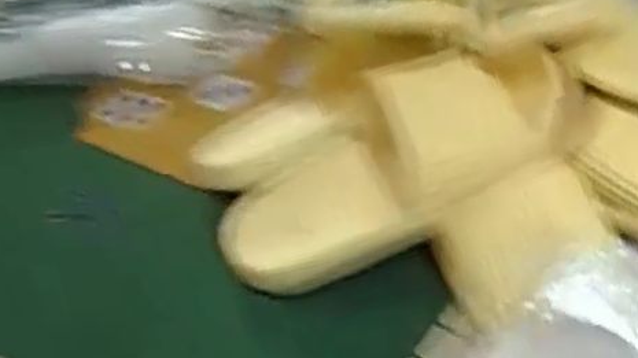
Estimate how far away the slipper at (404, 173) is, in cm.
66.0
